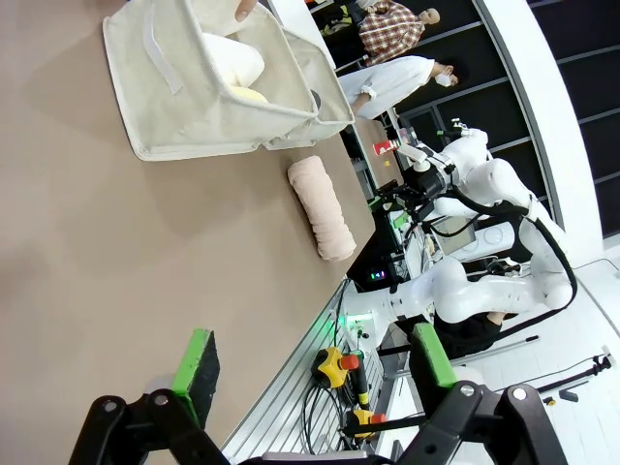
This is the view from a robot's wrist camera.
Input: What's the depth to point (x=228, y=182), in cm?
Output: 50.9 cm.
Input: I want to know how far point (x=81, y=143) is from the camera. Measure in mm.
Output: 294 mm.
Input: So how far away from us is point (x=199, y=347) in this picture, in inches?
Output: 4.9 in.
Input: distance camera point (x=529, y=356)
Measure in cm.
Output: 286.7 cm.
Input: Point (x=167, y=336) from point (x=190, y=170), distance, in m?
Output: 0.219 m.
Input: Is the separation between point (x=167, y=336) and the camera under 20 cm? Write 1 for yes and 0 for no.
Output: 0
